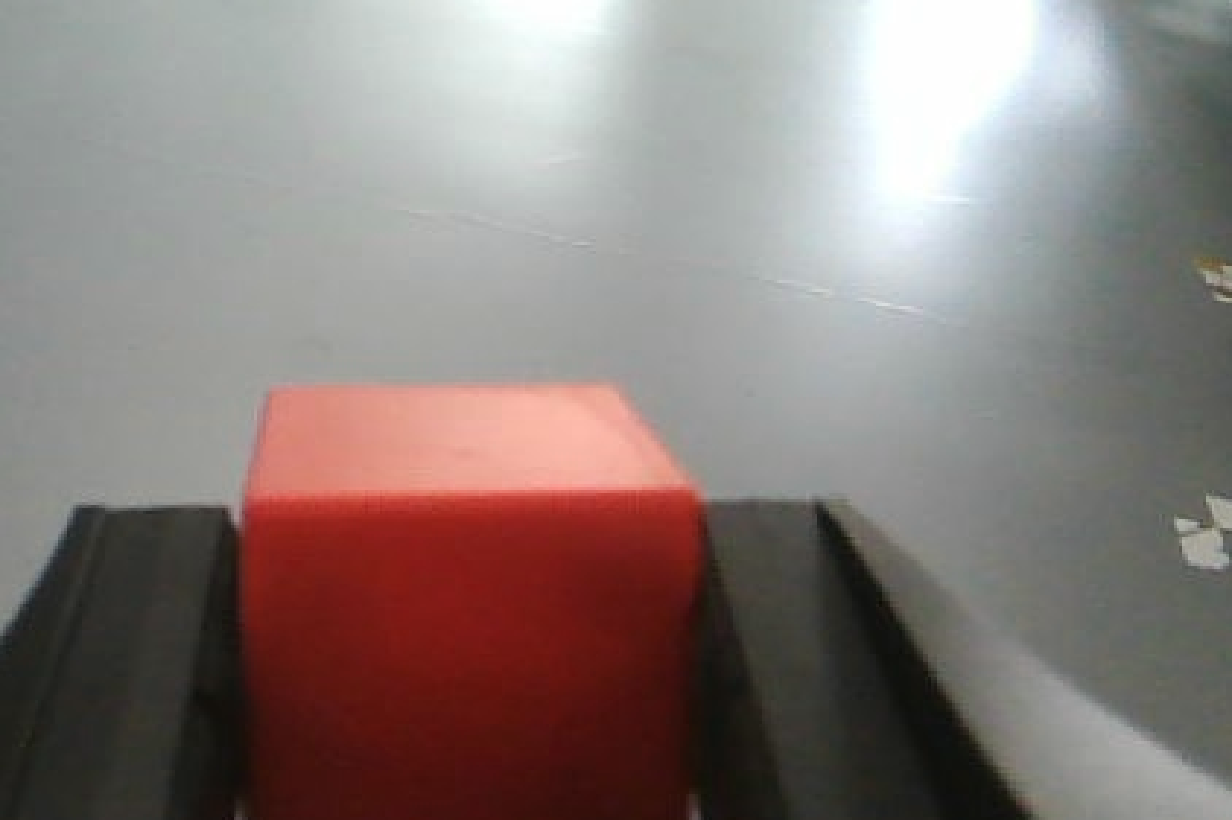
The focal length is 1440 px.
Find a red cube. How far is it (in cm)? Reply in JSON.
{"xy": [471, 561], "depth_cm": 10.3}
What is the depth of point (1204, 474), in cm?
166.1
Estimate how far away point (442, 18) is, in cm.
239.9
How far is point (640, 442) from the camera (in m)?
0.115
